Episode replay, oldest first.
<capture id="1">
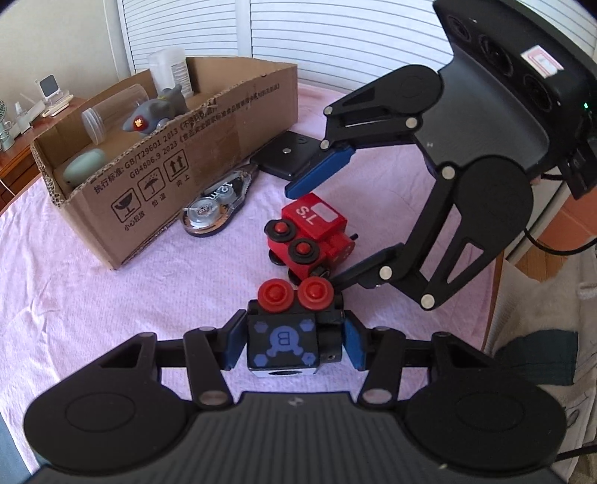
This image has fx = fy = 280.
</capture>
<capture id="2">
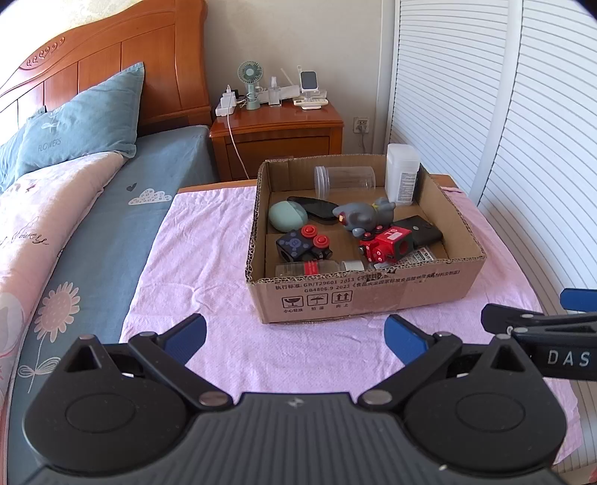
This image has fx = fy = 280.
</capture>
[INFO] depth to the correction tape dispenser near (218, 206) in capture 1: 0.208 metres
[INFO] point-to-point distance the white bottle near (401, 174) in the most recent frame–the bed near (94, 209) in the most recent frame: 0.771 metres
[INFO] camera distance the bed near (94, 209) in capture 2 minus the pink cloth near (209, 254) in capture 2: 0.251 metres
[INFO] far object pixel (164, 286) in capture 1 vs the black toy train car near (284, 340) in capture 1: pixel (164, 286) in capture 1
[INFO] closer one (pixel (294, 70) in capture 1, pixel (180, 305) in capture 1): pixel (180, 305) in capture 1
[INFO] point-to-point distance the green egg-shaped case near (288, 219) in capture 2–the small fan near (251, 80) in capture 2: 0.883 metres
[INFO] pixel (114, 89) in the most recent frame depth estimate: 0.759 metres
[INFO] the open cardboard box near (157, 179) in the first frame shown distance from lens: 0.178 metres
